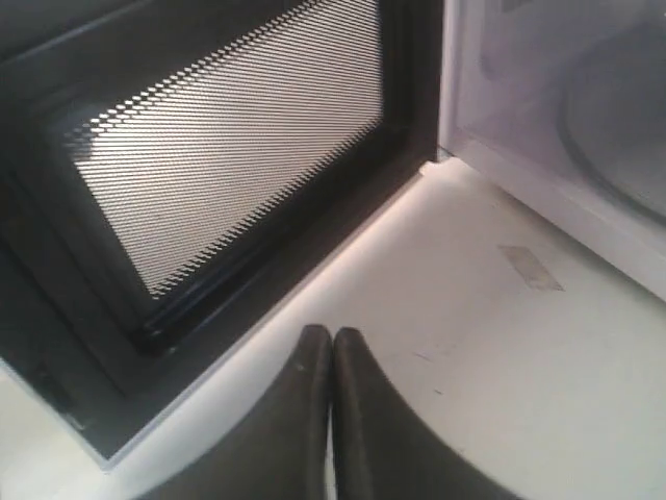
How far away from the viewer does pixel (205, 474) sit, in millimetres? 62
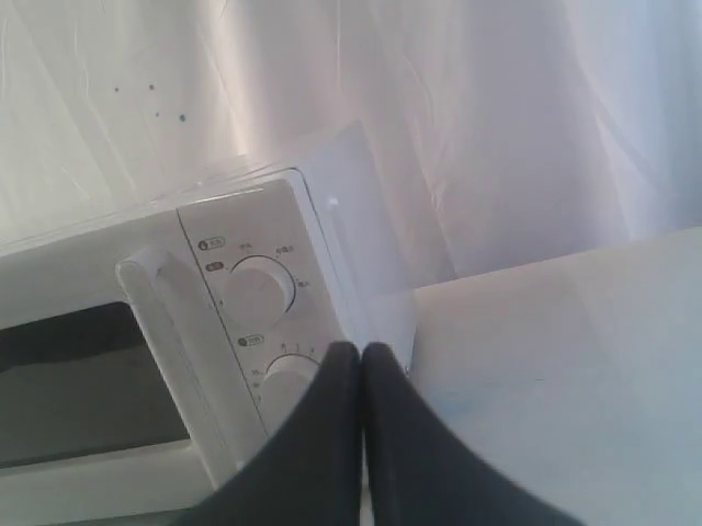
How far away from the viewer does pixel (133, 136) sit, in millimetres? 806
